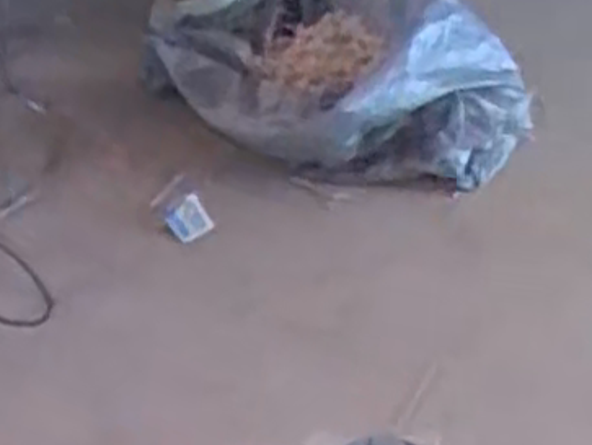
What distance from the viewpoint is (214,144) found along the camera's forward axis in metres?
1.49

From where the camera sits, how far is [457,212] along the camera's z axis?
1.36m

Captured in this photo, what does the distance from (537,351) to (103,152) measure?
2.025ft

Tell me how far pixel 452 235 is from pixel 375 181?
139 millimetres

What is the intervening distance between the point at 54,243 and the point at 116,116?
20.5 cm

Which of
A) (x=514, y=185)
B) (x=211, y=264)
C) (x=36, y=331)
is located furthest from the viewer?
(x=514, y=185)

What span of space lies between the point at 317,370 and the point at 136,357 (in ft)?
0.69

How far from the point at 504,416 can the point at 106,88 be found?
28.28 inches

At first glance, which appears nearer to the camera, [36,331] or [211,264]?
[36,331]

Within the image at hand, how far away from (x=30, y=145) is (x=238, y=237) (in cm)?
32.1

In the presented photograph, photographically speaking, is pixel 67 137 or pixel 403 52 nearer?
pixel 403 52

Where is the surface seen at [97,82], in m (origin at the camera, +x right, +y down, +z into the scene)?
(-0.266, -0.188, 1.541)

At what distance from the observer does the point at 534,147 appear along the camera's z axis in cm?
151.9

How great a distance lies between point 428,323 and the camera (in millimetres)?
1401

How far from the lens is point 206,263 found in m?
1.40

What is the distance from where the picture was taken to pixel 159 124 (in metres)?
1.52

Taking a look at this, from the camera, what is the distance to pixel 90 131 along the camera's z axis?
1.52 metres

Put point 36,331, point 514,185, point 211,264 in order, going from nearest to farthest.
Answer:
point 36,331
point 211,264
point 514,185

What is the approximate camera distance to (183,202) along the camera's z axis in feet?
4.71

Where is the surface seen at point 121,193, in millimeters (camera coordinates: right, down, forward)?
(-222, -37, 1459)

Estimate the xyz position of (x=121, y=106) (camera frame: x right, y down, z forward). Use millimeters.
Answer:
(-232, -154, 1527)

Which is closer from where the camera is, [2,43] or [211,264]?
[211,264]

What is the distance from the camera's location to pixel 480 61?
154.0cm
